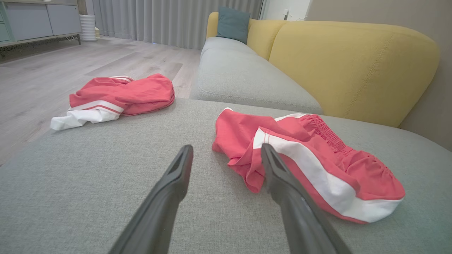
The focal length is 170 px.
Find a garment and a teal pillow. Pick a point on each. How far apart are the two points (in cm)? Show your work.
Garment: pixel (354, 187), depth ≈ 20.0 cm
Teal pillow: pixel (233, 18), depth ≈ 244.2 cm
Difference across the image ≈ 172.5 cm
Depth difference = 244.2 - 20.0 = 224.2 cm
Distance = √(difference across the image² + depth difference²) = √(172.5² + 224.2²) = 282.9 cm
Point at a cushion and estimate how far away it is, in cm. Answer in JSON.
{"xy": [80, 177], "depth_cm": 21.4}
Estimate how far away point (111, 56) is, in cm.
204.8
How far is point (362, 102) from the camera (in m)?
0.642
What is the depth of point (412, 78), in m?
0.586
